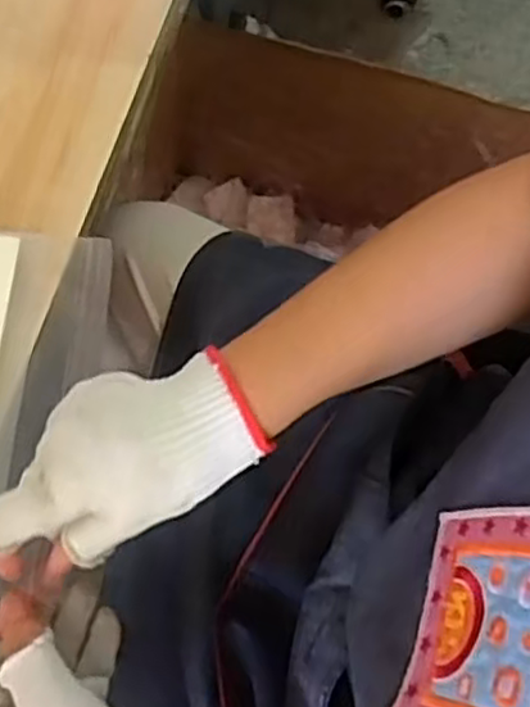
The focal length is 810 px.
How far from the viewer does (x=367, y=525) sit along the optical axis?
437mm

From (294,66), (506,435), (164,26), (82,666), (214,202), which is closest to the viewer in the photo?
(506,435)

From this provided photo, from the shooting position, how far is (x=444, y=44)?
1549 mm

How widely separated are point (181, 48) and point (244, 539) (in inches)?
26.81

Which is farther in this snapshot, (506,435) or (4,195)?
(4,195)

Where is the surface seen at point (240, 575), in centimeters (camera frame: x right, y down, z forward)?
(-1.7, 13.6, 53.5)

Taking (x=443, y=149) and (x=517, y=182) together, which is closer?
(x=517, y=182)

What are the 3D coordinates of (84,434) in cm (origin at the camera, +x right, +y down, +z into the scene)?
(-8.6, 3.7, 38.6)

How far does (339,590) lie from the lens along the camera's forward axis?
433 millimetres

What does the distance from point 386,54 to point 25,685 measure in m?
1.427

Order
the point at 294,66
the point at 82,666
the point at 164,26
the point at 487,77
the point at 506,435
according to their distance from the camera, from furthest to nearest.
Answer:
the point at 487,77 > the point at 294,66 > the point at 164,26 > the point at 82,666 > the point at 506,435

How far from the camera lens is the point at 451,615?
0.311 m

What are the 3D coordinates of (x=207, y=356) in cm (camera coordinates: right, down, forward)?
(-3.0, 0.0, 41.8)

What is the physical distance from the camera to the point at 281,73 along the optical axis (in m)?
1.001

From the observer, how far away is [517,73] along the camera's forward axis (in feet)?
5.057

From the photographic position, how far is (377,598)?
356mm

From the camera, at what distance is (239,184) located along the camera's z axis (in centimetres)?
126.4

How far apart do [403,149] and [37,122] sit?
27.47 inches

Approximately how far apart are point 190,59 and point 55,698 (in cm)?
82.7

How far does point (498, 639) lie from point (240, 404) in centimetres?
15.9

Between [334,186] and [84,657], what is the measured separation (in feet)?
3.026

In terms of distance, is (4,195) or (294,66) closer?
(4,195)

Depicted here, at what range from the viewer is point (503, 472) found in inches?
12.33
